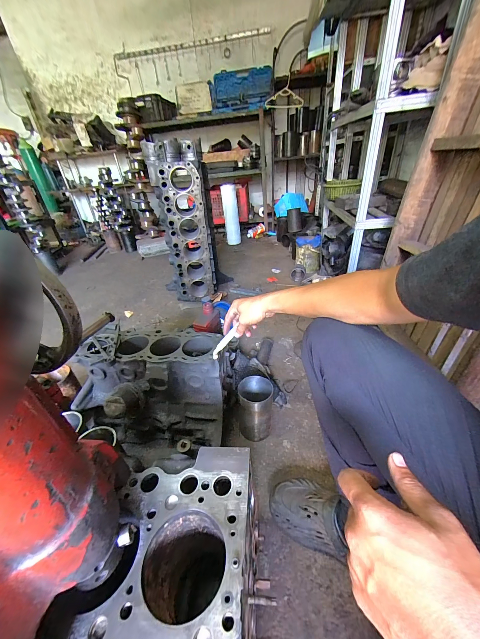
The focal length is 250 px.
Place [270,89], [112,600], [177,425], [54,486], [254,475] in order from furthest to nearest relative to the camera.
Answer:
[270,89] > [177,425] > [254,475] > [112,600] > [54,486]

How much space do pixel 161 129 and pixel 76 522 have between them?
291.5 cm

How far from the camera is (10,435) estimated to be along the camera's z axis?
0.539 feet

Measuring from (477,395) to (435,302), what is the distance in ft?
1.97

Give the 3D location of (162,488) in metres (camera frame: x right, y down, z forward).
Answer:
(-0.110, 0.240, 0.353)

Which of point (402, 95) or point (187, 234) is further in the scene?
point (187, 234)

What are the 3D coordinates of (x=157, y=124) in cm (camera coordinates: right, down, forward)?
(-74.8, -176.1, 224.4)

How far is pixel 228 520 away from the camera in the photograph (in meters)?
0.32

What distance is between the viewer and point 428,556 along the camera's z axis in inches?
6.31

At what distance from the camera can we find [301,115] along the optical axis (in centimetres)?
200.5

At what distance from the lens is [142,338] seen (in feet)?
2.49

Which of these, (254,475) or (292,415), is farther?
(292,415)

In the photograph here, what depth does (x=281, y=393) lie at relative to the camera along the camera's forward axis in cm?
85.0

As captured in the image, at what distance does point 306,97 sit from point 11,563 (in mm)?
2770

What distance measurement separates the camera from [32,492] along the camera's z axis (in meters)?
0.18

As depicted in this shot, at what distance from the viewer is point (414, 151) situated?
1.36m

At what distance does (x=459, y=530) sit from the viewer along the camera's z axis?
0.570ft

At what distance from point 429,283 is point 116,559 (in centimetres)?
47.3

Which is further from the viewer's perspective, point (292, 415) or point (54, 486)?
point (292, 415)

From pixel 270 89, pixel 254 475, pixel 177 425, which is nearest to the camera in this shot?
pixel 254 475

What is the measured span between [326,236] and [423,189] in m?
0.66

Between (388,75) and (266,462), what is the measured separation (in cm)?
119.7

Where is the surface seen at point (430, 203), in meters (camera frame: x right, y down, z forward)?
(0.645, -0.393, 0.843)
